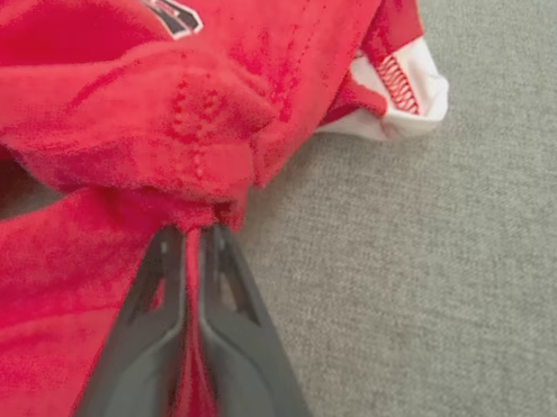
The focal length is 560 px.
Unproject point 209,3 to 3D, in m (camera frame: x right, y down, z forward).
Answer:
(-0.019, -0.057, 0.154)

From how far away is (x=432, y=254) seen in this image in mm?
143

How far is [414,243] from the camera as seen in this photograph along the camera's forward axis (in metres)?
0.145

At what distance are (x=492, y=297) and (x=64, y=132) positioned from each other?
10.5cm

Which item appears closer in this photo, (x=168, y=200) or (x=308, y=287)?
(x=168, y=200)

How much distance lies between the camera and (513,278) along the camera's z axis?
141mm

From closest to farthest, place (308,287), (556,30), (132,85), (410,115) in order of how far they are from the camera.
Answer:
(132,85)
(308,287)
(410,115)
(556,30)

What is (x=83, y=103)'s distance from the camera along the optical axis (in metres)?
0.107

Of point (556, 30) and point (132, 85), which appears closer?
point (132, 85)

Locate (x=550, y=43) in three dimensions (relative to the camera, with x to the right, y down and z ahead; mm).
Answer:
(98, -60, 213)

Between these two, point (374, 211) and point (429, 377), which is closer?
point (429, 377)

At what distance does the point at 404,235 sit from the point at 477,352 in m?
0.034

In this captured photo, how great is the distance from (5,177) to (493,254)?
0.131m

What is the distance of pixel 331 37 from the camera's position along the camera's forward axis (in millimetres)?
145

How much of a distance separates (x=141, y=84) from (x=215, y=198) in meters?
0.027

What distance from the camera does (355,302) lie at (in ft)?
0.435

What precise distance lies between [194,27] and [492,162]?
0.304 ft

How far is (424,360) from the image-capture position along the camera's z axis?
0.125 metres

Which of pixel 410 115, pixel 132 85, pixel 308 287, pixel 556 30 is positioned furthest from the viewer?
pixel 556 30

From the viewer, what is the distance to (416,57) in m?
0.162

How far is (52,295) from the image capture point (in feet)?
0.371

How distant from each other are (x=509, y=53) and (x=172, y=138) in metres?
0.148

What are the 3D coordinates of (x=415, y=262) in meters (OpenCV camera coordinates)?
(0.034, 0.014, 0.141)
